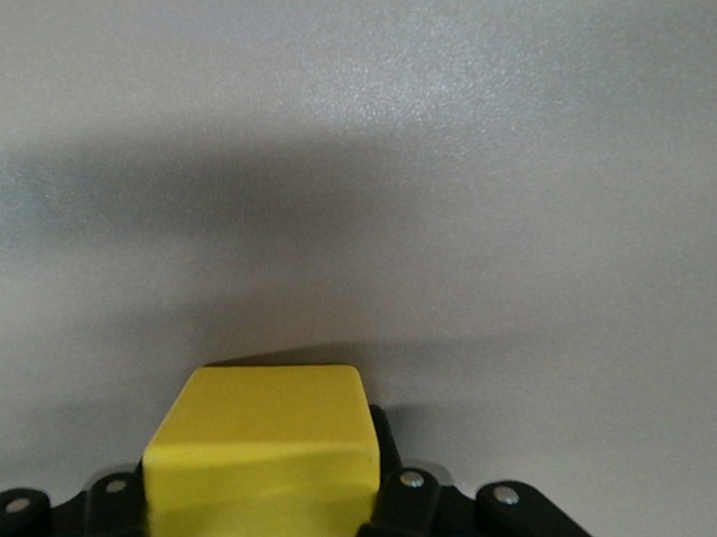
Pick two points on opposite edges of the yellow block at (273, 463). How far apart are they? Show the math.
True size ≈ 4.9 cm
Edges: (143, 463), (378, 463)
Size in the image = 378 − 143 = 235 px
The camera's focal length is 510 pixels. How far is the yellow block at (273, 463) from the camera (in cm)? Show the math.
Distance = focal length × true size / size in the image = 510 × 4.9 / 235 = 10.6 cm
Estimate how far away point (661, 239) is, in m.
0.14
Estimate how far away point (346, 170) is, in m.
0.14
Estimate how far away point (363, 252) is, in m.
0.14
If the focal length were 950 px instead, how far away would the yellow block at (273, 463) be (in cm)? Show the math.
Distance = focal length × true size / size in the image = 950 × 4.9 / 235 = 19.8 cm
